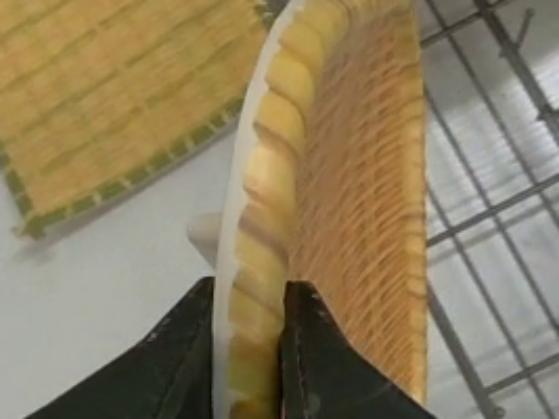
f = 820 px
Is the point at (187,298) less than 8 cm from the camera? no
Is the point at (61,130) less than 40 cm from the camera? no
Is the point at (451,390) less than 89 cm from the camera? yes
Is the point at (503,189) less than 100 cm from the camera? yes
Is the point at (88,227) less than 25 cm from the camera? no
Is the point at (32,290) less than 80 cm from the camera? yes
